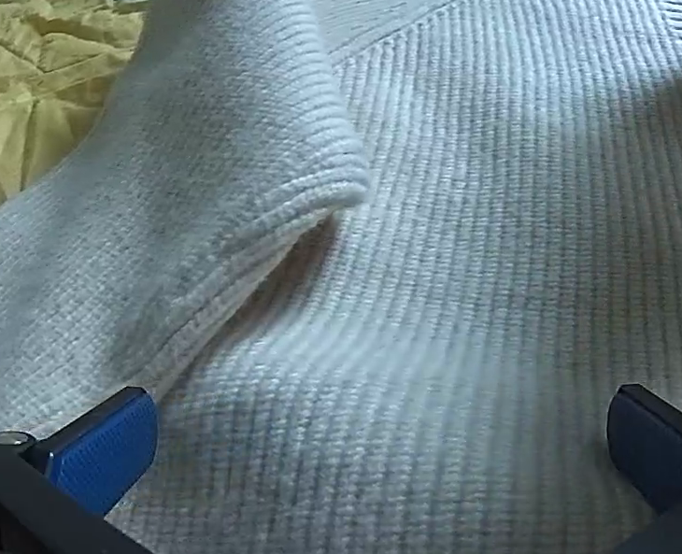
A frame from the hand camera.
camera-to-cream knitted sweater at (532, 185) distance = 23 centimeters
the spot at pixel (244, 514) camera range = 15 centimeters
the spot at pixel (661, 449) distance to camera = 11 centimeters
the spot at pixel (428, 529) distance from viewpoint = 13 centimeters
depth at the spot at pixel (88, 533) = 7 centimeters
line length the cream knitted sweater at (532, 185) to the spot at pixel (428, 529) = 14 centimeters
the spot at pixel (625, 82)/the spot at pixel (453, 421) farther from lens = The spot at pixel (625, 82)
